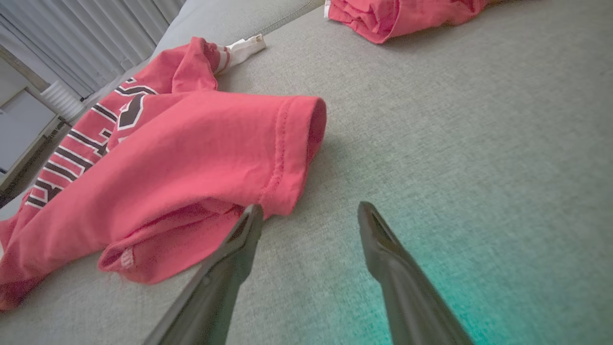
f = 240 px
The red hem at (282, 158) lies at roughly 4.8 inches from the camera.
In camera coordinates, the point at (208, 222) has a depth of 5.5 inches.
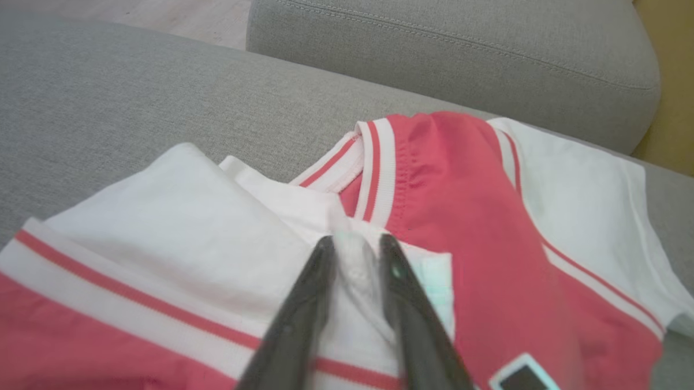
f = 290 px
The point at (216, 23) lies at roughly 37.8 inches from the camera.
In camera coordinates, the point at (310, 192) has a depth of 4.9 inches.
